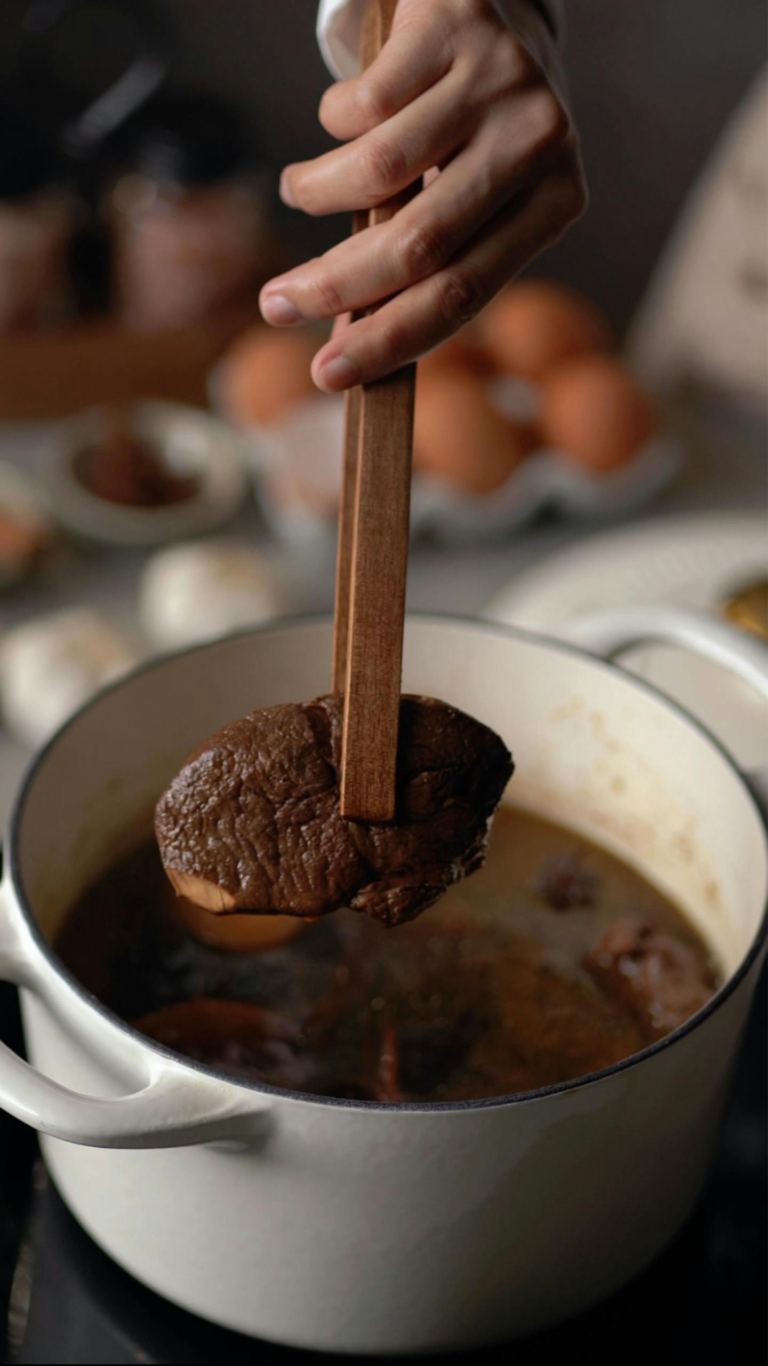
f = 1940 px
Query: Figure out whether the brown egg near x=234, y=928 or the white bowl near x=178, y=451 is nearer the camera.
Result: the brown egg
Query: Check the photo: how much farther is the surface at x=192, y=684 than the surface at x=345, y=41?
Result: approx. 80 millimetres
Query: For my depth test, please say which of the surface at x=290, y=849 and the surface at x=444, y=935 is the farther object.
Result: the surface at x=444, y=935
